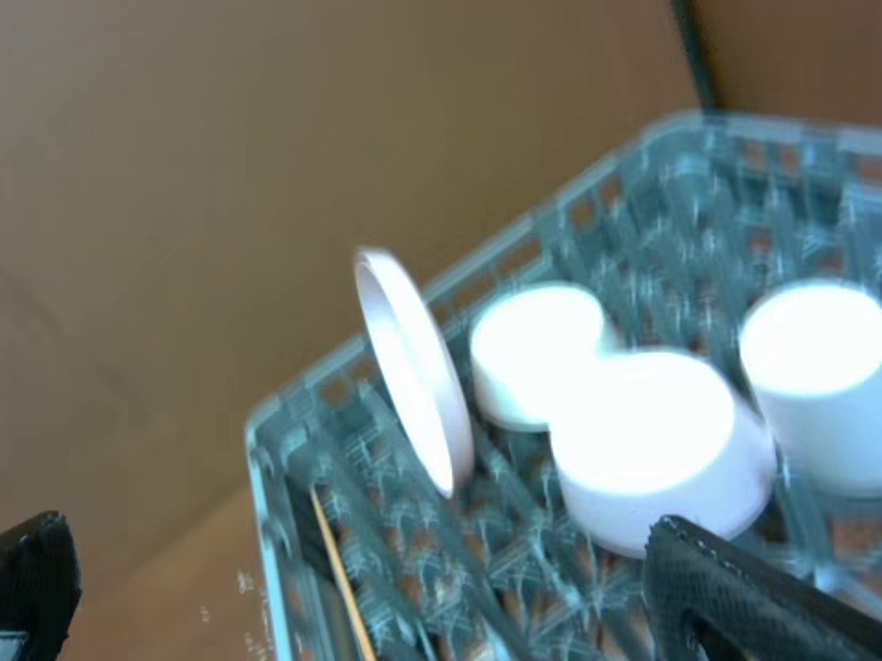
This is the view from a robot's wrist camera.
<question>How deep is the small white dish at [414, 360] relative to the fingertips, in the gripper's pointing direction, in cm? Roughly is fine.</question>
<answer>About 25 centimetres along the axis.</answer>
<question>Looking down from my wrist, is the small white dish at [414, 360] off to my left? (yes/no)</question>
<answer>No.</answer>
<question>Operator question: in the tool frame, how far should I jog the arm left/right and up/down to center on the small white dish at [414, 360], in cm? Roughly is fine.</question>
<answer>Move 3 centimetres right and 10 centimetres down.</answer>
